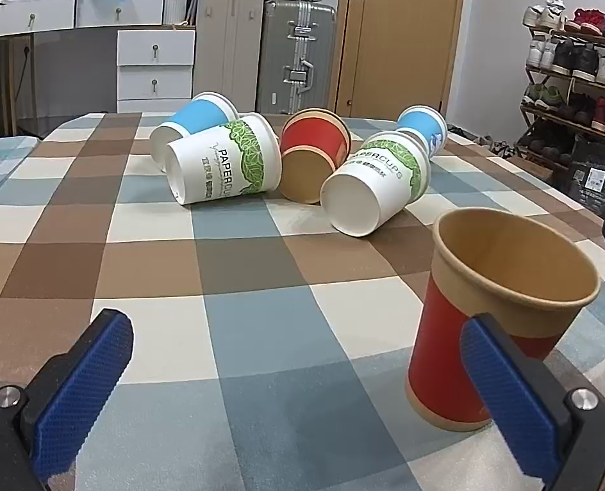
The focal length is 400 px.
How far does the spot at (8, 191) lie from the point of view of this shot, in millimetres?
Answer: It's about 304 millimetres away.
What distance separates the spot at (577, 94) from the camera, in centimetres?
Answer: That's 153.2 centimetres.
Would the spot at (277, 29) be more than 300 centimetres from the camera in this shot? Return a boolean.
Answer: false
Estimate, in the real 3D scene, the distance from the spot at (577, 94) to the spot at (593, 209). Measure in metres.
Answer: Roughly 0.654 metres.
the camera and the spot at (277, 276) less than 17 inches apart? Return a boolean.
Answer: true
